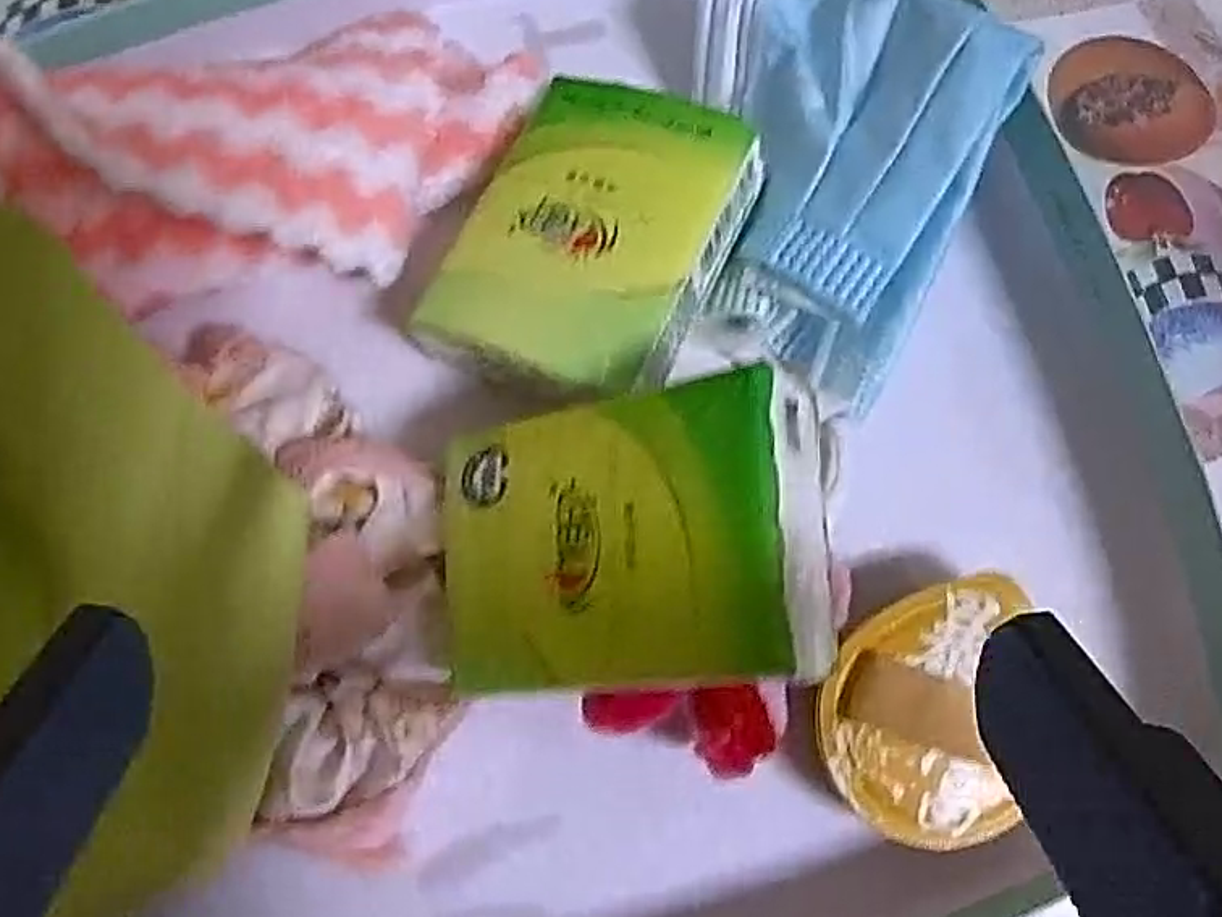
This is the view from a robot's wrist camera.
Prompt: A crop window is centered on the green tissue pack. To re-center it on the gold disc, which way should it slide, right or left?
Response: right

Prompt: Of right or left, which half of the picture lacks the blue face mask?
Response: left

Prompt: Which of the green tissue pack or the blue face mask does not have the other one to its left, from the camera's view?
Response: the green tissue pack

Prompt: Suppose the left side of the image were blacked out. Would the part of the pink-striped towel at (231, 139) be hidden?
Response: yes

